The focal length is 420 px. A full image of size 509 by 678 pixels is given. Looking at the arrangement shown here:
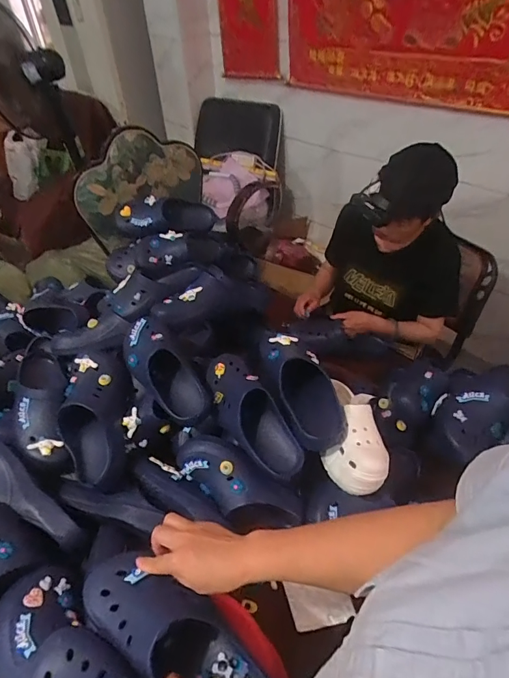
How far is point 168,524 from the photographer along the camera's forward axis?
54.2 cm

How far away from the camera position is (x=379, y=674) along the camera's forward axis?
0.234 metres

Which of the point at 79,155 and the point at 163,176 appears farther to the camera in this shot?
the point at 79,155

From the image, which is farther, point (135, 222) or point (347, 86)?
point (347, 86)

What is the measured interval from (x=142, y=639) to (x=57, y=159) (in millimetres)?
2678

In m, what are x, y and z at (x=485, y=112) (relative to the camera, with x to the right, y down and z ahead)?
(0.796, -0.779, 1.437)

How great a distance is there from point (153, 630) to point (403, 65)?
208.9 cm

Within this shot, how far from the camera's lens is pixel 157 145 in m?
1.332

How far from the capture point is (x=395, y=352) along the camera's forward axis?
130.4 cm

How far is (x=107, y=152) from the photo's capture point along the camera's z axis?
1.287 metres

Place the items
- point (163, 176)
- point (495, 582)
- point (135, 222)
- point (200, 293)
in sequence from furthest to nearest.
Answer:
point (163, 176) > point (135, 222) > point (200, 293) > point (495, 582)

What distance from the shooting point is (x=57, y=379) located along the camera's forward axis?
0.949 meters

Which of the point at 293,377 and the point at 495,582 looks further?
the point at 293,377

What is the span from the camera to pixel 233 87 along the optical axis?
92.90 inches

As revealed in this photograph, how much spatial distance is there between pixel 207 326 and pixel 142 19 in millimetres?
1850

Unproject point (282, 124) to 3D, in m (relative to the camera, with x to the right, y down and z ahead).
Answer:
(0.147, -1.111, 2.163)

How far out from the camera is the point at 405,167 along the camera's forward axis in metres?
0.996

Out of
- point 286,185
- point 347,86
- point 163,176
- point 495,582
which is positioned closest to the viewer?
point 495,582

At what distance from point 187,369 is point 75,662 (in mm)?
480

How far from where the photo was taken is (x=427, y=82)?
5.520 feet

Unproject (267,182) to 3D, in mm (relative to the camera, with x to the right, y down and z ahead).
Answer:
(66, -816, 2175)

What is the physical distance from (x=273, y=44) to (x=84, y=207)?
1.332m

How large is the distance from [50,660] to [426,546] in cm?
46.0
